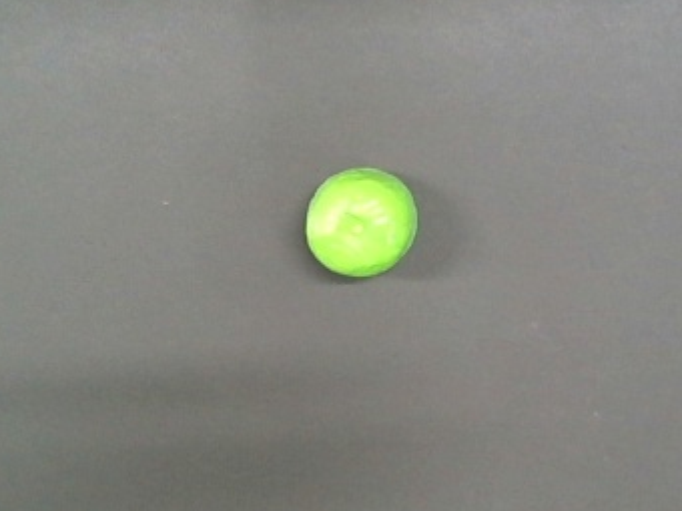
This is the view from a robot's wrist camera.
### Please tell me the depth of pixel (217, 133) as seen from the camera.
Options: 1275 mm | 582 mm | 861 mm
582 mm

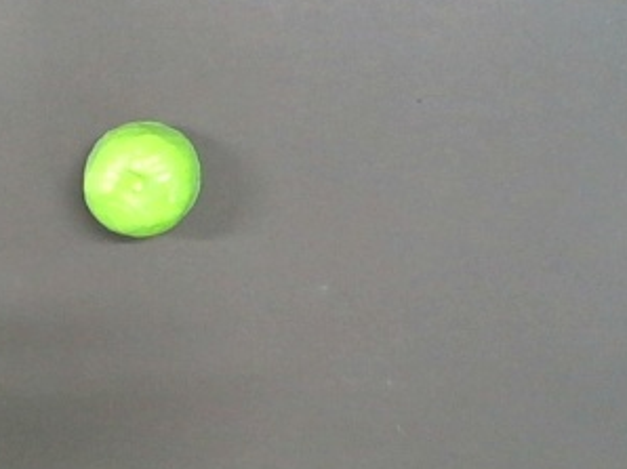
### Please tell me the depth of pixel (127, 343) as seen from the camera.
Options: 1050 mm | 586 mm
586 mm

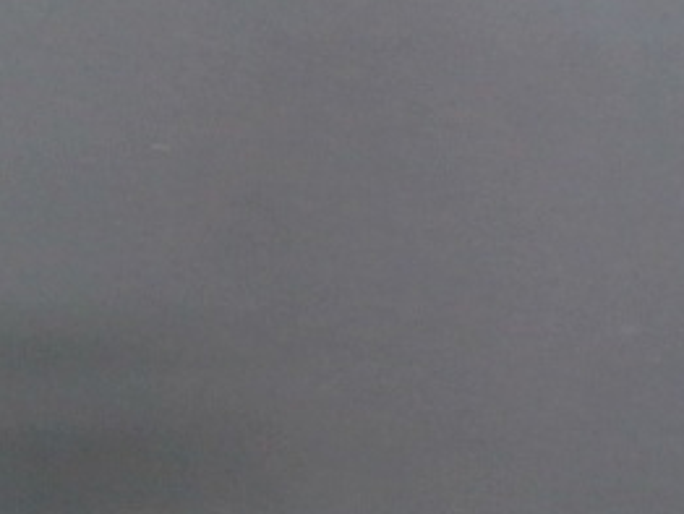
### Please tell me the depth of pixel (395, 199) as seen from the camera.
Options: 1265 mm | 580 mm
580 mm

